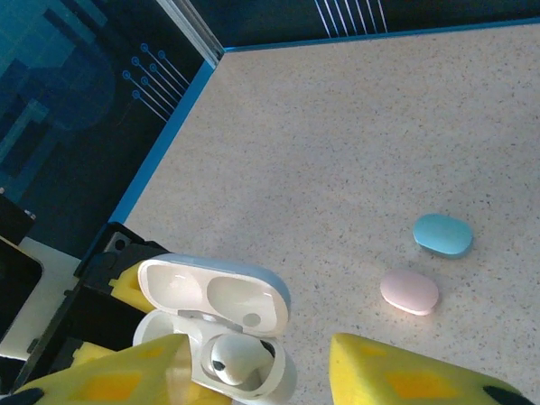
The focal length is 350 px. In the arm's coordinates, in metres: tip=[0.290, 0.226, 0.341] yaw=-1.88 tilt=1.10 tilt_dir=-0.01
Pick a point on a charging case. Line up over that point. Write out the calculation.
Charging case: pixel (205, 299)
Spot straight below the gripper: (290, 362)
Gap right in the image ~ -0.024 m
Gap up in the image ~ 0.020 m
Image right, in the arm's axes = (cos(yaw), sin(yaw)) = (cos(-1.88), sin(-1.88)) = (-0.304, -0.953)
Image up, in the arm's axes = (-sin(yaw), cos(yaw)) = (0.953, -0.304)
Move = gap right * image right + gap up * image up = -0.024 * (-0.304, -0.953) + 0.020 * (0.953, -0.304) = (0.026, 0.017) m
Target = tip + move = (0.290, 0.226) + (0.026, 0.017) = (0.316, 0.243) m
Length of the move = sqrt(0.026**2 + 0.017**2) = 0.031 m
Lined up before moving (within 0.02 m)? 0.031 >= 0.02, so no
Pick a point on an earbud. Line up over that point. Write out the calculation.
Earbud: pixel (241, 355)
Spot straight below the gripper: (290, 362)
Gap right in the image ~ -0.012 m
Gap up in the image ~ 0.001 m
Image right, in the arm's axes = (cos(yaw), sin(yaw)) = (cos(-1.88), sin(-1.88)) = (-0.304, -0.953)
Image up, in the arm's axes = (-sin(yaw), cos(yaw)) = (0.953, -0.304)
Move = gap right * image right + gap up * image up = -0.012 * (-0.304, -0.953) + 0.001 * (0.953, -0.304) = (0.005, 0.011) m
Target = tip + move = (0.290, 0.226) + (0.005, 0.011) = (0.295, 0.237) m
Length of the move = sqrt(0.005**2 + 0.011**2) = 0.012 m
Lined up before moving (within 0.02 m)? 0.012 < 0.02, so yes
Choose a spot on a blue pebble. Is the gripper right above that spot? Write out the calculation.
Blue pebble: pixel (444, 234)
Spot straight below the gripper: (290, 362)
Gap right in the image ~ 0.059 m
Gap up in the image ~ 0.165 m
Image right, in the arm's axes = (cos(yaw), sin(yaw)) = (cos(-1.88), sin(-1.88)) = (-0.304, -0.953)
Image up, in the arm's axes = (-sin(yaw), cos(yaw)) = (0.953, -0.304)
Move = gap right * image right + gap up * image up = 0.059 * (-0.304, -0.953) + 0.165 * (0.953, -0.304) = (0.139, -0.106) m
Target = tip + move = (0.290, 0.226) + (0.139, -0.106) = (0.429, 0.120) m
Length of the move = sqrt(0.139**2 + (-0.106)**2) = 0.175 m
Lined up (within 0.02 m)? 0.175 >= 0.02, so no
